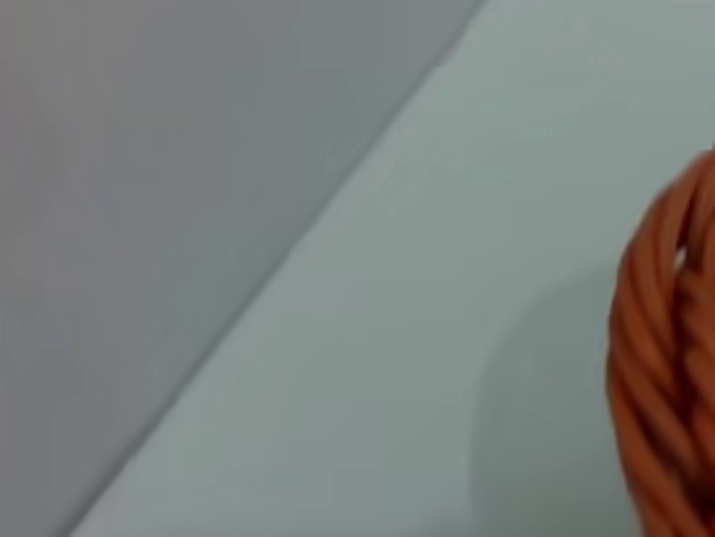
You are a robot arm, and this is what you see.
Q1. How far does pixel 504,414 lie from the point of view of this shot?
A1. ~312 mm

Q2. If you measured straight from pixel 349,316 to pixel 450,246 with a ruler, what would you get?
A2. ~27 mm

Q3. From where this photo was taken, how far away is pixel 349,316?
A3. ~328 mm

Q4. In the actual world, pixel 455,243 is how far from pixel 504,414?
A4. ~43 mm

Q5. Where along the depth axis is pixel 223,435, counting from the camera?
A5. ~321 mm

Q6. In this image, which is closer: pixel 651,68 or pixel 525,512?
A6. Pixel 525,512

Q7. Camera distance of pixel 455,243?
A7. ~335 mm

